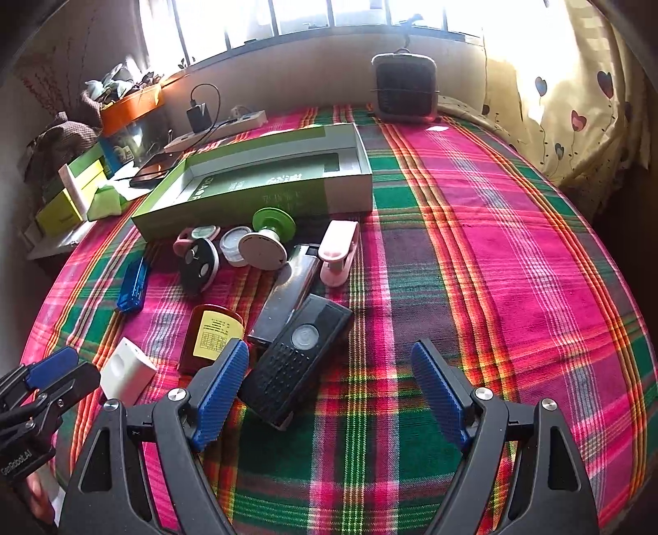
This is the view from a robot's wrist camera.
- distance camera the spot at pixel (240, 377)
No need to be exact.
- Estimated at 10 cm.
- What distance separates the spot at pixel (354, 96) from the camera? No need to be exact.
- Maybe 51 cm.
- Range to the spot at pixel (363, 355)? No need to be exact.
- The camera is 13 cm from the spot at pixel (363, 355).
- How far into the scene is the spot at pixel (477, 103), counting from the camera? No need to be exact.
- That's 43 cm.
